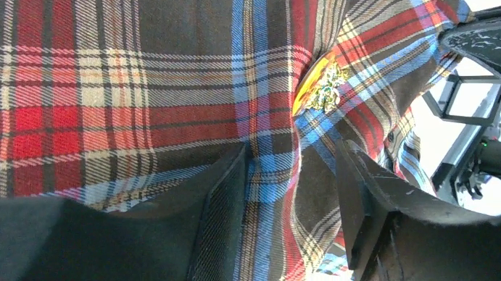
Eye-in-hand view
left or right for the plaid shirt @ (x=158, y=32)
Answer in a sentence.
Answer: Pretty sure it's left.
What is the depth gap between the gripper fingertips and the plaid shirt, along the approach direction only? Measure in mm. Tell me briefly.
Answer: About 23 mm.
